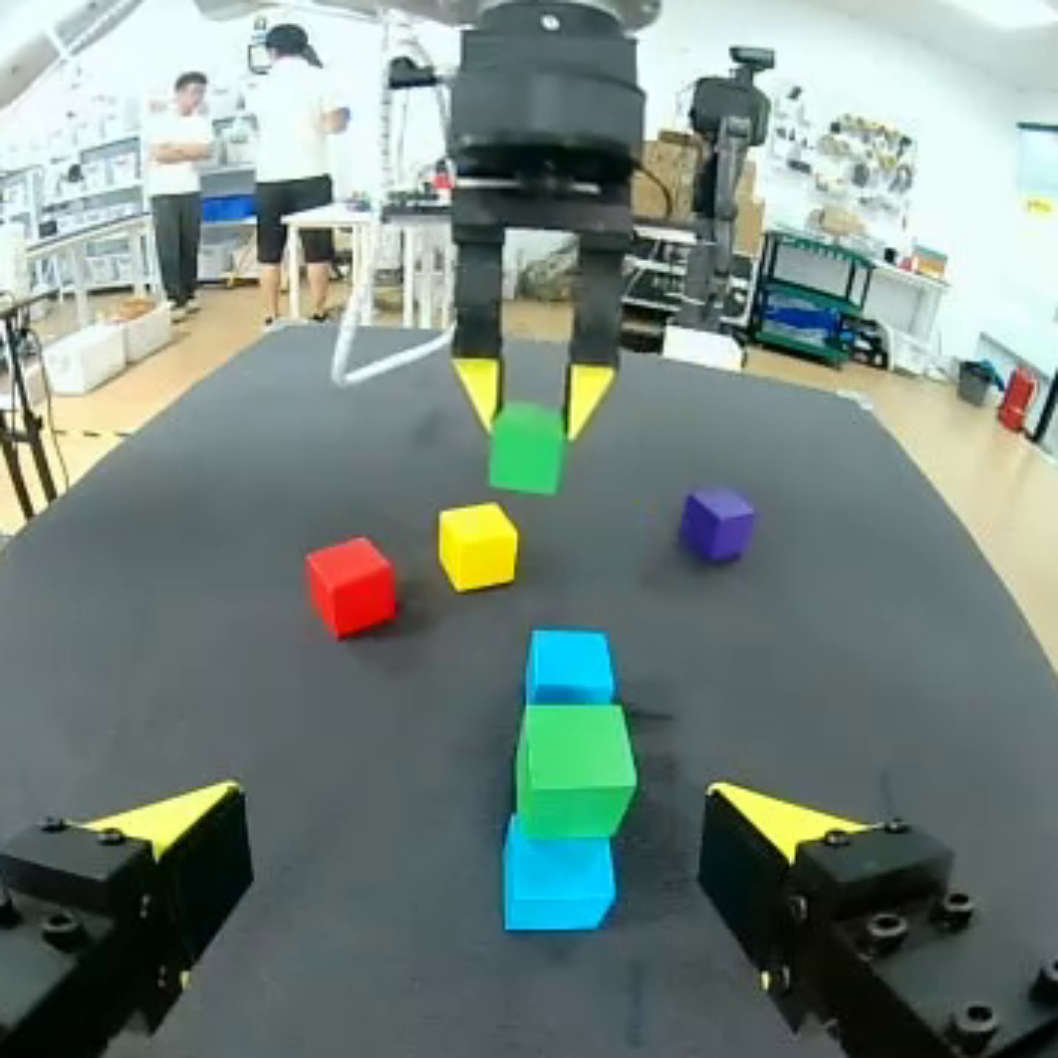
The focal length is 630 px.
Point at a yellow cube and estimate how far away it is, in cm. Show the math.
Position in the image: (473, 536)
Endpoints: (478, 506), (478, 587)
Apparent size = 587 - 506 = 81 px
Real size ~ 4.0 cm
Distance = focal length * real size / apparent size = 630 * 4.0 / 81 = 31.1 cm
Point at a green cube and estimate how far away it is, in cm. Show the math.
Position in the image: (575, 745)
Endpoints: (518, 772), (635, 772)
Apparent size = 635 - 518 = 117 px
Real size ~ 3.2 cm
Distance = focal length * real size / apparent size = 630 * 3.2 / 117 = 17.2 cm
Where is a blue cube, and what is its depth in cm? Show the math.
Position in the image: (569, 670)
Endpoints: (527, 667), (611, 667)
Apparent size = 611 - 527 = 84 px
Real size ~ 3.2 cm
Distance = focal length * real size / apparent size = 630 * 3.2 / 84 = 24.0 cm
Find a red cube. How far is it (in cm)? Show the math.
Position in the image: (354, 593)
Endpoints: (339, 544), (367, 626)
Apparent size = sqrt((367 - 339)**2 + (626 - 544)**2) = 87 px
Real size ~ 4.0 cm
Distance = focal length * real size / apparent size = 630 * 4.0 / 87 = 29.0 cm
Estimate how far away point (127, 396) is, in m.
2.396
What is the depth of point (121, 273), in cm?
379.5
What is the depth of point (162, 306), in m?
2.868
